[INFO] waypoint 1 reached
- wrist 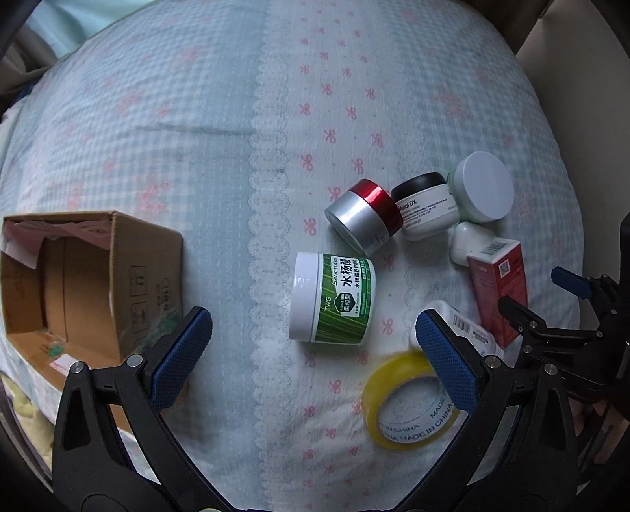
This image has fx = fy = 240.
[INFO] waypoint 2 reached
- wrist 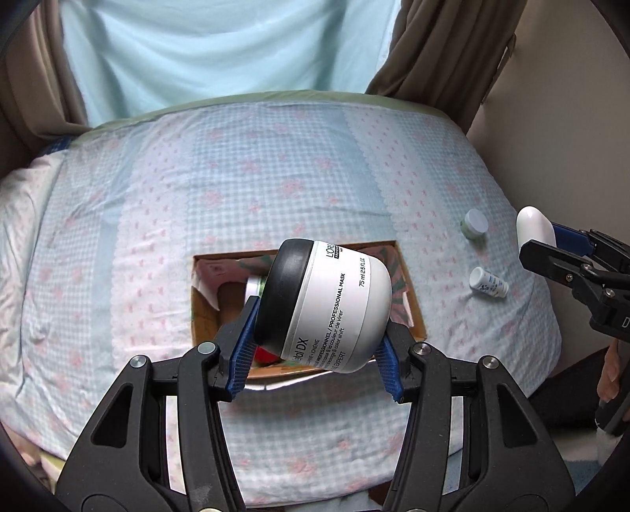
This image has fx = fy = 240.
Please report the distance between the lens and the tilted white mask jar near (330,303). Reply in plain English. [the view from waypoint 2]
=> Measured from the camera, the tilted white mask jar near (330,303) is 0.081 meters away.
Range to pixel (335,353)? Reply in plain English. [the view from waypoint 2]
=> Pixel (335,353) appears at a camera distance of 0.084 meters.
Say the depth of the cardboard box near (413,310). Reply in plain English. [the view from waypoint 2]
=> The depth of the cardboard box near (413,310) is 0.333 meters.
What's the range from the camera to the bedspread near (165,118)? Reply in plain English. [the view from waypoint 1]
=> Seen from the camera, the bedspread near (165,118) lies at a depth of 0.220 meters.
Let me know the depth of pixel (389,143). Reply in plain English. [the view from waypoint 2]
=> Pixel (389,143) is at a depth of 0.624 meters.
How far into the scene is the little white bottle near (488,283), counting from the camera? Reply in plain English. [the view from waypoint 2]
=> The camera is separated from the little white bottle near (488,283) by 0.427 meters.
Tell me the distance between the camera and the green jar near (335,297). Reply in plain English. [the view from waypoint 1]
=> The green jar near (335,297) sits 0.149 meters from the camera.
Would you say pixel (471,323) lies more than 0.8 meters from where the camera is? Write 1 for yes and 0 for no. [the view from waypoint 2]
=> 0
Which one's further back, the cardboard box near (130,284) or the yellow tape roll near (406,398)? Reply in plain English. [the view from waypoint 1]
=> Of the cardboard box near (130,284) and the yellow tape roll near (406,398), the more distant from the viewpoint is the yellow tape roll.
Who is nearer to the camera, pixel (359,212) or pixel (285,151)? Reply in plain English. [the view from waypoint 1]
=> For pixel (359,212) versus pixel (285,151), closer to the camera is pixel (359,212).
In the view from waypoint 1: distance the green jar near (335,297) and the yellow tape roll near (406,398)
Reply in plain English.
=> Taking depth into account, the green jar near (335,297) and the yellow tape roll near (406,398) are 0.156 meters apart.
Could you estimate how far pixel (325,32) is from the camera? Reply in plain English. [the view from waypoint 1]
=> Looking through the camera, pixel (325,32) is about 0.238 meters away.
